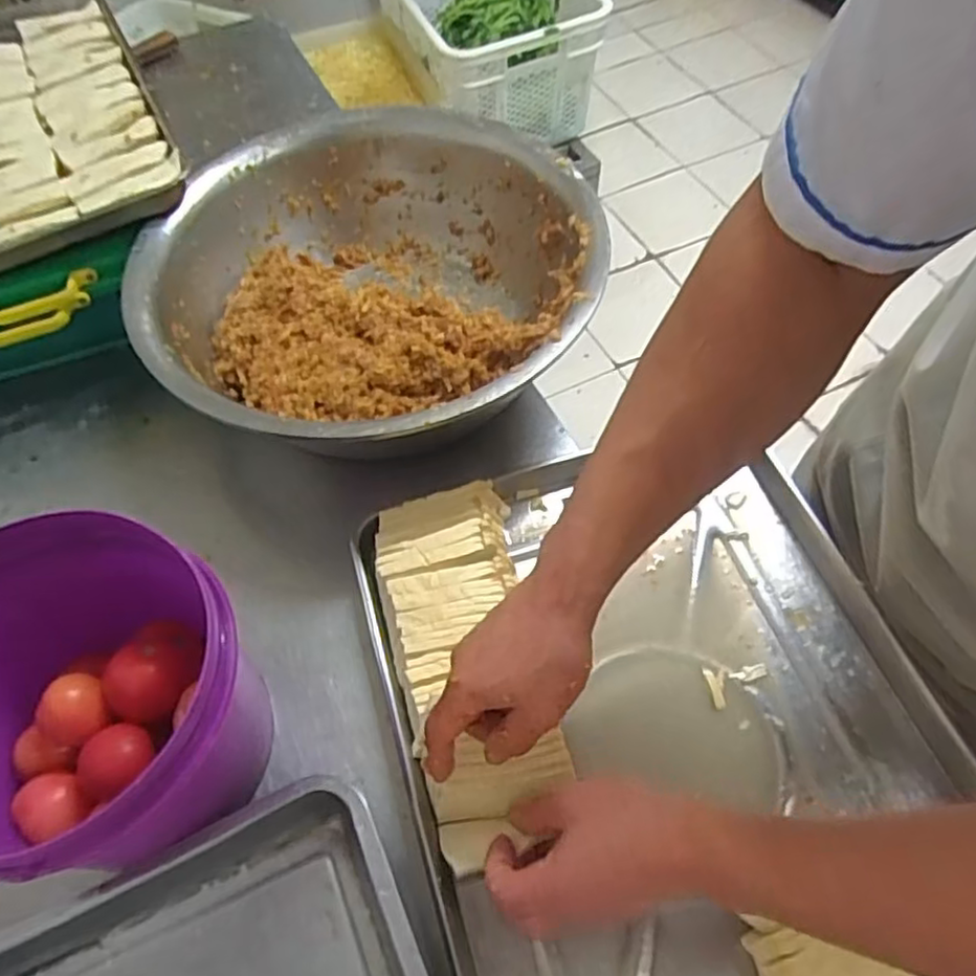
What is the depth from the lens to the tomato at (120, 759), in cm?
51.4
